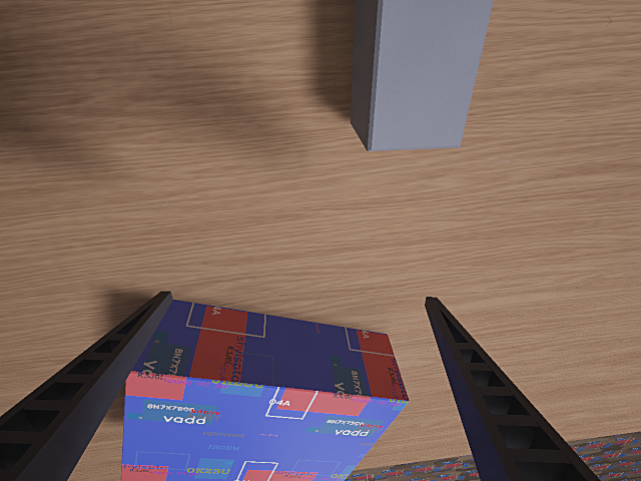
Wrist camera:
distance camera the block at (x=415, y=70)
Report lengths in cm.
About 12.9 centimetres
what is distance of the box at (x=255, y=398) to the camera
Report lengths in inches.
About 8.5 inches
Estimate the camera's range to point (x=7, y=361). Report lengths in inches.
About 10.3 inches
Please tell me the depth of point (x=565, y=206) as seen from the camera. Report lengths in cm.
About 22.9 centimetres
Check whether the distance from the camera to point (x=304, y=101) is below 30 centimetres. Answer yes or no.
Yes
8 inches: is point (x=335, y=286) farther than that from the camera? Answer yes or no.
Yes
